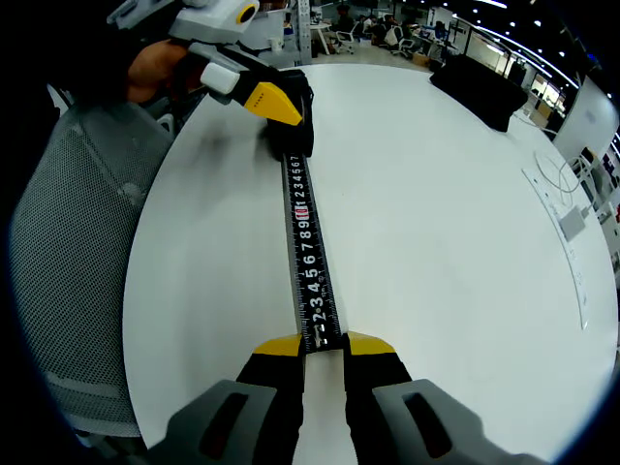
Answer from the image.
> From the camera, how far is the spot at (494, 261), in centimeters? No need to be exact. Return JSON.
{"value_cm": 14}
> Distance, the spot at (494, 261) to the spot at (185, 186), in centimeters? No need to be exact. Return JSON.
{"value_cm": 33}
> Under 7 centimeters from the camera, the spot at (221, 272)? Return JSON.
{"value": false}
